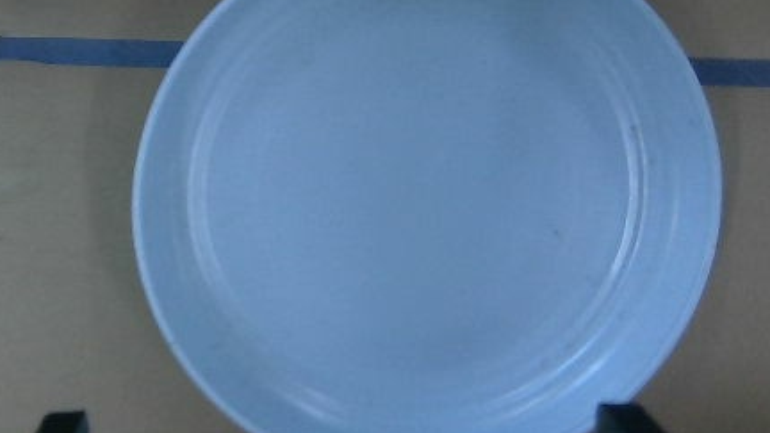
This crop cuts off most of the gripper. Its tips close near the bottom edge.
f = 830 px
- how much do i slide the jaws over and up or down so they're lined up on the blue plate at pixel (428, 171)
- 43 millimeters to the right and 26 millimeters up
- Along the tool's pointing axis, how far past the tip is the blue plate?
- 146 millimeters
